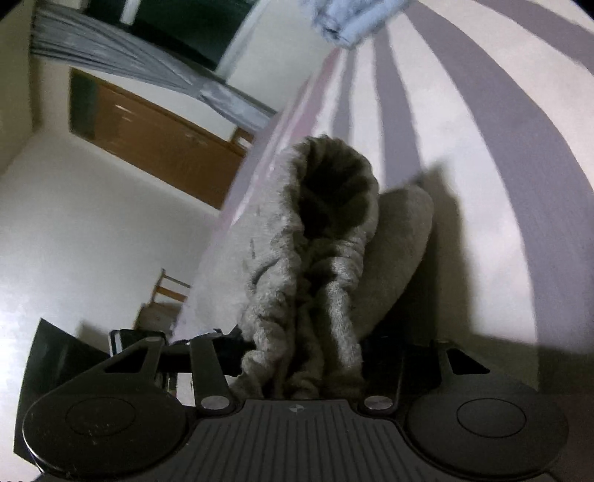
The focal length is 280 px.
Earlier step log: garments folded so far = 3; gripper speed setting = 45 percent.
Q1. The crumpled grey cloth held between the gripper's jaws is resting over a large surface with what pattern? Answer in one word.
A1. Striped

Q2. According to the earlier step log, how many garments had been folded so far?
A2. The log says 3 garments had been folded so far.

Q3. The spot at pixel (464, 243) vs the wooden door located at (160, 148): is the first one nearer the camera? Return a boolean.
A3. true

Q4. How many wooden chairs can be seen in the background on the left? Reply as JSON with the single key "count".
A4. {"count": 1}

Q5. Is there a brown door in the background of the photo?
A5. Yes, there is.

